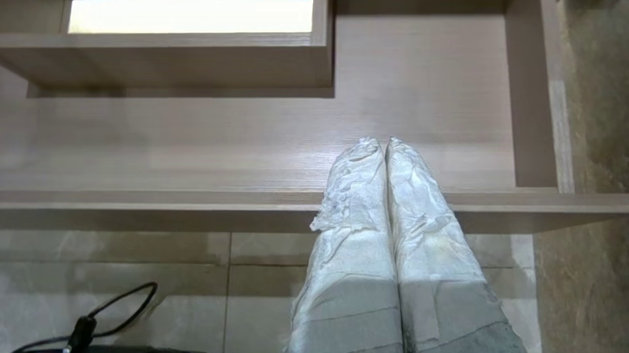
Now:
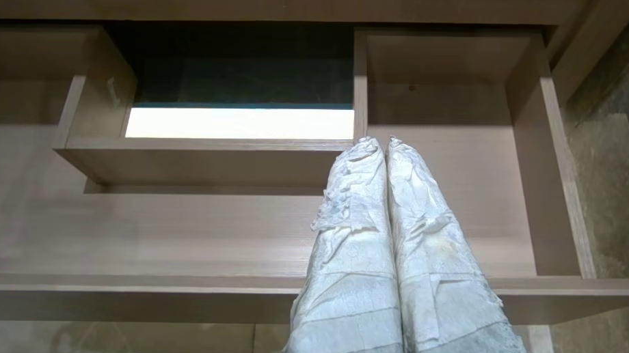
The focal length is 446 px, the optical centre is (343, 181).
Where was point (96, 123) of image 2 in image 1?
[24, 18]
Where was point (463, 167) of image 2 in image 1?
[445, 64]
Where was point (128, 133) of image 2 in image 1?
[71, 29]
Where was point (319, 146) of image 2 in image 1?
[272, 41]
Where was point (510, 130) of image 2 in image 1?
[501, 20]
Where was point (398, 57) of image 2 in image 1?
out of view
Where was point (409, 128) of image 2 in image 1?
[384, 19]
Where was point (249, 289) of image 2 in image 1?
[178, 205]
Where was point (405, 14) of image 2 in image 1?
out of view
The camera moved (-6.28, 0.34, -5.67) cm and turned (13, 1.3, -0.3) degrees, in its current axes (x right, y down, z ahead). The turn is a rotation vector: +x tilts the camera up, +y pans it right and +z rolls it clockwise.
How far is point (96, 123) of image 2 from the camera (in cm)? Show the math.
Match in image 1: (24, 18)
Lens distortion: small
With the camera's turn undone = (24, 18) rotated by (-13, -1.3, 0.3) degrees = (27, 122)
Shift in x = 27 - 96 = -69 px
Pixels from centre = 27 - 343 = -316 px
Depth = (focal length * move right - pixels from centre * move ahead) / shift = (446 * (-6.28) - (-316) * (-5.67)) / (-69) = (-2800.88 - 1791.72) / (-69) = -4592.6 / (-69) = 66.6 cm
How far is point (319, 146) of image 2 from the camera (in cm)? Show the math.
Match in image 1: (272, 41)
Lens distortion: small
With the camera's turn undone = (272, 41) rotated by (-13, -1.3, 0.3) degrees = (265, 146)
Shift in x = 265 - 319 = -54 px
Pixels from centre = 265 - 343 = -78 px
Depth = (focal length * move right - pixels from centre * move ahead) / shift = (446 * (-6.28) - (-78) * (-5.67)) / (-54) = (-2800.88 - 442.26) / (-54) = -3243.14 / (-54) = 60.1 cm
